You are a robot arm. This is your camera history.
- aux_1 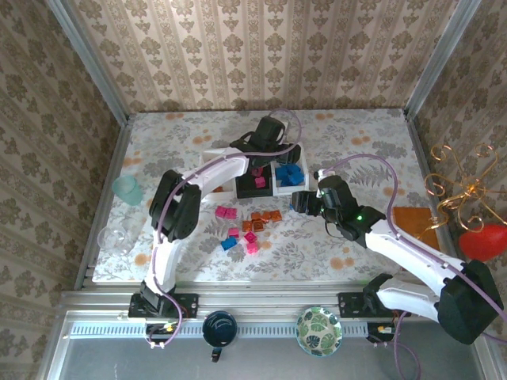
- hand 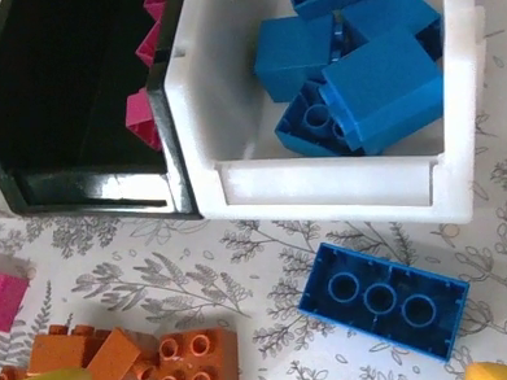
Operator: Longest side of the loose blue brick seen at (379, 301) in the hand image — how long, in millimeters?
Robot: 63
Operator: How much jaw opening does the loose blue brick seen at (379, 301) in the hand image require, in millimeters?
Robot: 31
